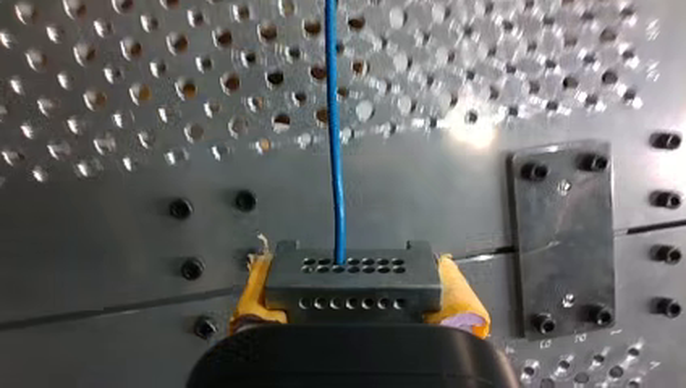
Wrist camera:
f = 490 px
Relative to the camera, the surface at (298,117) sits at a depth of 22.7 centimetres.
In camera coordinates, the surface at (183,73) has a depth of 21.9 centimetres.
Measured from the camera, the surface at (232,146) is 22.7 centimetres away.
